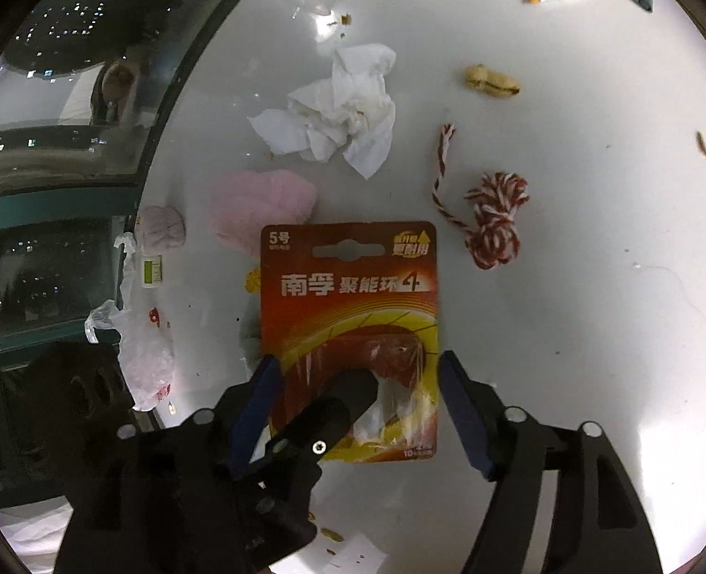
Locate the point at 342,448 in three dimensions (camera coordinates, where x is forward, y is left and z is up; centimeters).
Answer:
(11.9, 0.5, -7.6)

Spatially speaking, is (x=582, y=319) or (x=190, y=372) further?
(x=190, y=372)

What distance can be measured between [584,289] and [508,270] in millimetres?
37

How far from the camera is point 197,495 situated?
0.044 m

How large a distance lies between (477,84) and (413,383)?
5.67 inches

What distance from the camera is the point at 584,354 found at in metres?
0.093

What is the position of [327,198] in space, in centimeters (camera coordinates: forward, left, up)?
(16.1, 1.5, 5.1)

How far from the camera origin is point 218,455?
62 millimetres

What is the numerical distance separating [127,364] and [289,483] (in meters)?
0.385

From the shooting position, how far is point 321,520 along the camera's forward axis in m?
0.222

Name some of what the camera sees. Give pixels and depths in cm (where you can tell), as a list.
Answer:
- battery card (350, 326): 12.5 cm
- crumpled tissue (337, 116): 12.3 cm
- white worktop (571, 307): 9.6 cm
- peanut shell (491, 83): 9.4 cm
- red-and-white string (494, 218)

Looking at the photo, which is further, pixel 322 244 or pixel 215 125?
pixel 215 125

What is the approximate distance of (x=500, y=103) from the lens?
9.9 cm

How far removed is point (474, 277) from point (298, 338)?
8.4 centimetres

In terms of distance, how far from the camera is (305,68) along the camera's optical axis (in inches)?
6.22

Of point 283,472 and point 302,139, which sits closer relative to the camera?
point 283,472

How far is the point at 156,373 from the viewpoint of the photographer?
33.3 cm

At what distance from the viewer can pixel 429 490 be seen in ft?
0.481
